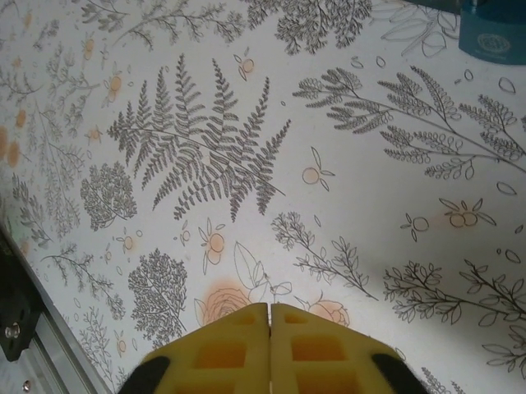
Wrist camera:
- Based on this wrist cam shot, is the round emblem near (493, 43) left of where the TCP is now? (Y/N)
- N
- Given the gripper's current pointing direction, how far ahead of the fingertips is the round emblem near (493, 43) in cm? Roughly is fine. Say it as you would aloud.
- Five centimetres
